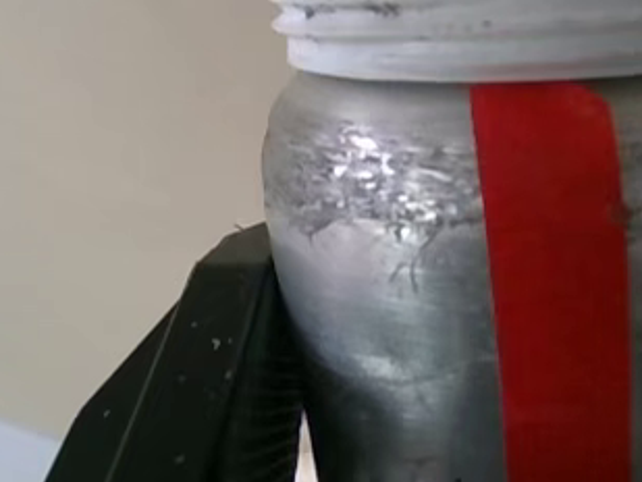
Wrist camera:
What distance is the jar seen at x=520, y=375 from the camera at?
Depth: 6.2 cm.
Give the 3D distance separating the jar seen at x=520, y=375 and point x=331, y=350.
Approximately 1.8 cm.
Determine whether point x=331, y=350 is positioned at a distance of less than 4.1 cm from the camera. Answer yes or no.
No
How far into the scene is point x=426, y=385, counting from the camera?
The depth is 6.5 cm.
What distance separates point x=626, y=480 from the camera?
Looks like 6.4 cm.
